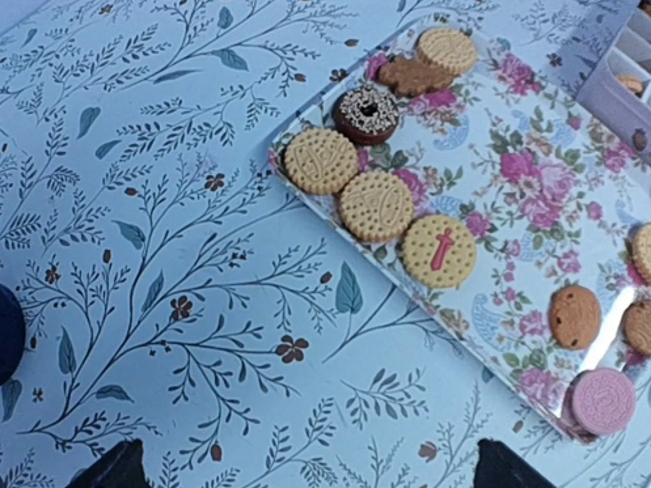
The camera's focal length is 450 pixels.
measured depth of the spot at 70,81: 33.8 cm
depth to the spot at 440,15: 35.3 cm
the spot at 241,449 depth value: 24.6 cm
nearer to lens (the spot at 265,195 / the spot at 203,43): the spot at 265,195
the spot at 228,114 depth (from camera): 32.1 cm
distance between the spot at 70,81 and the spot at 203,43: 12.8 cm
